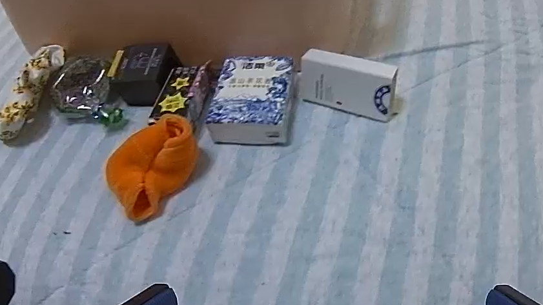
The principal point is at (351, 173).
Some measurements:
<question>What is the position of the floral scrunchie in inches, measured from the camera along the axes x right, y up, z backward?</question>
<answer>(-8.3, 2.1, -10.8)</answer>
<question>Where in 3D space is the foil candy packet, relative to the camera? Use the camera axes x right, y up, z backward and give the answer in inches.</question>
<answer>(-6.9, 2.3, -11.5)</answer>
